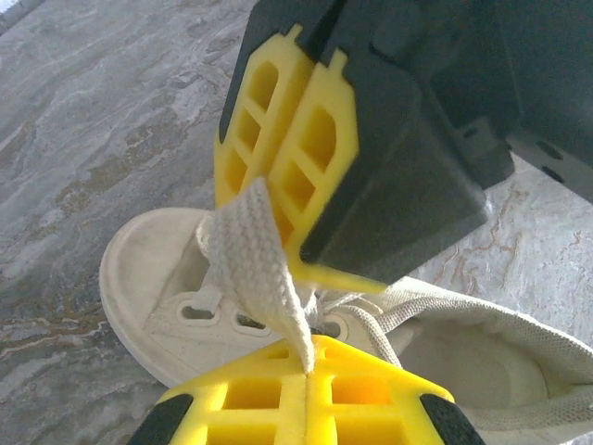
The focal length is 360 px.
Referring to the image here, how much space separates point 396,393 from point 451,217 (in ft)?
0.129

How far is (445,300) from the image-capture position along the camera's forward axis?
0.151 meters

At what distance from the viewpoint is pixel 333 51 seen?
0.216 feet

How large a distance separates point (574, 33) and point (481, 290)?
20.4 centimetres

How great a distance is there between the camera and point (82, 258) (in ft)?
0.801

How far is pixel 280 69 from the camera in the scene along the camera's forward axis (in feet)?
0.255

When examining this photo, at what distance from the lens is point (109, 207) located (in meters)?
0.265

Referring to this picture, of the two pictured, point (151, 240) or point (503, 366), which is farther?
point (151, 240)

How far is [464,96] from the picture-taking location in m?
0.065

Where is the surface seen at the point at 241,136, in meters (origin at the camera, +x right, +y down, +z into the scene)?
(-0.015, -0.022, 0.093)

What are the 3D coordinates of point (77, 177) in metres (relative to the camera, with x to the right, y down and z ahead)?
(-0.173, -0.035, 0.279)

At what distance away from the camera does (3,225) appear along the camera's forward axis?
0.842ft

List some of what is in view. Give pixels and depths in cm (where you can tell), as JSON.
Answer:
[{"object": "flat pale lace", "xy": [264, 269]}, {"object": "shoe", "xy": [148, 278], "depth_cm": 18.3}]

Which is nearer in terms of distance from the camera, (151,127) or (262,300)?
(262,300)

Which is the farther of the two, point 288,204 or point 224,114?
point 224,114

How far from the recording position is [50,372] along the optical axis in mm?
207

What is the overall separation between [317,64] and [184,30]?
1.232ft

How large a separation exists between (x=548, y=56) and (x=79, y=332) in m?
0.255
